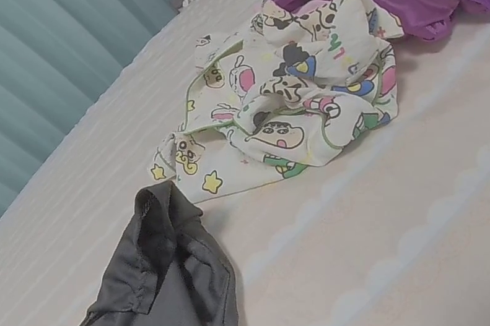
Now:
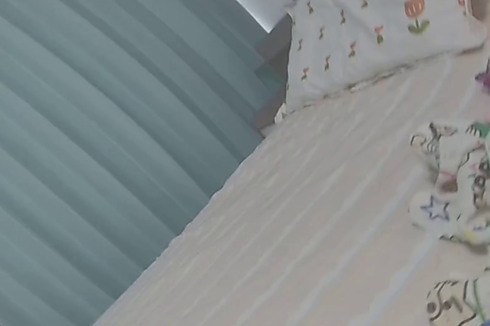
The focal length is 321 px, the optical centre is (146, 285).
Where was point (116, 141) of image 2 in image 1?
[40, 21]
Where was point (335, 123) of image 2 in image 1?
[211, 16]
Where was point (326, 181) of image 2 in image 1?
[181, 65]
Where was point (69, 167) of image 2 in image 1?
out of view
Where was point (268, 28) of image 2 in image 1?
out of view
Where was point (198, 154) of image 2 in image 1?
[117, 31]
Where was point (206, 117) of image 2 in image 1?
out of view
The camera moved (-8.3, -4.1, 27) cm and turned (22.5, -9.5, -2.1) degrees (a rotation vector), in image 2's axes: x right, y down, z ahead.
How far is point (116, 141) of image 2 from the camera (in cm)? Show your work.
Same point in image 1: (40, 21)
Lens distortion: too large to triangulate
Depth by eye ≈ 122.7 cm
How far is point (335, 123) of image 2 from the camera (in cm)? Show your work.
Same point in image 1: (211, 16)
Lens distortion: too large to triangulate
Depth by eye ≈ 57.4 cm
